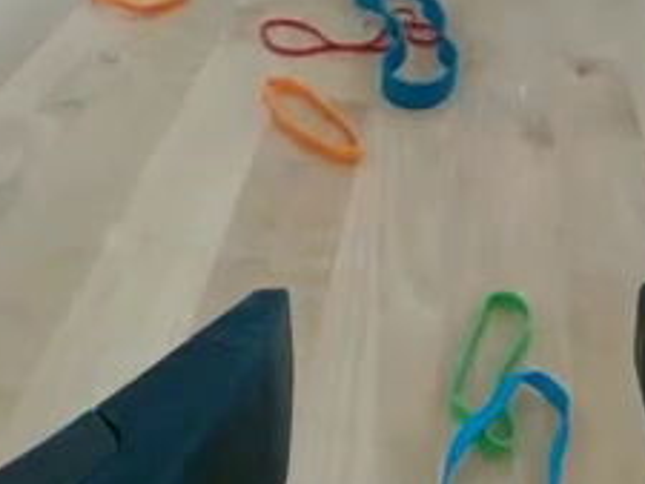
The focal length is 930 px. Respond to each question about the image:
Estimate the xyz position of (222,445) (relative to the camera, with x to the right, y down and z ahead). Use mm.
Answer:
(-8, 16, 77)

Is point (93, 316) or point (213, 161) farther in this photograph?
point (213, 161)

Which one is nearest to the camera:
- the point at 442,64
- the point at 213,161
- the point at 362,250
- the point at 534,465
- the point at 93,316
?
the point at 534,465

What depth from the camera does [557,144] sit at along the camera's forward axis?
44.8cm

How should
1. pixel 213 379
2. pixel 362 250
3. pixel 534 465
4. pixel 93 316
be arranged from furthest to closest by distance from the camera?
pixel 362 250 > pixel 93 316 > pixel 534 465 > pixel 213 379

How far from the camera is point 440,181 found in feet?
1.38

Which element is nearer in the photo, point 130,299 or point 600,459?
point 600,459

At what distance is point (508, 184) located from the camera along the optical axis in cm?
42.0

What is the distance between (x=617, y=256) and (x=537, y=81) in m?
0.15

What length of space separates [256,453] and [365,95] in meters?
0.40

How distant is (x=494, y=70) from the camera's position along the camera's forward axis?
1.653 feet

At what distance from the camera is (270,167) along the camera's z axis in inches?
16.69

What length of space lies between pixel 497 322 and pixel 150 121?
200mm

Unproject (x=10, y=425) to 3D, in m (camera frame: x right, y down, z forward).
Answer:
(-0.099, 0.057, 0.307)

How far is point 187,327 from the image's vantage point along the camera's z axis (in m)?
0.34

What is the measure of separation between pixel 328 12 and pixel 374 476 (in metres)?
0.33

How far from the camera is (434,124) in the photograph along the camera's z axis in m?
0.46

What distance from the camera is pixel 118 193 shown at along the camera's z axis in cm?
40.5

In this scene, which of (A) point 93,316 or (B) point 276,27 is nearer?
(A) point 93,316

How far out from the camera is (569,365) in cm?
33.4

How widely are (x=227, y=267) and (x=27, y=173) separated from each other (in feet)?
0.36

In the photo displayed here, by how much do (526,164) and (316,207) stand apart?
10.6cm

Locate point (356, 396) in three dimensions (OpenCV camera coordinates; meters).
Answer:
(0.012, 0.052, 0.320)
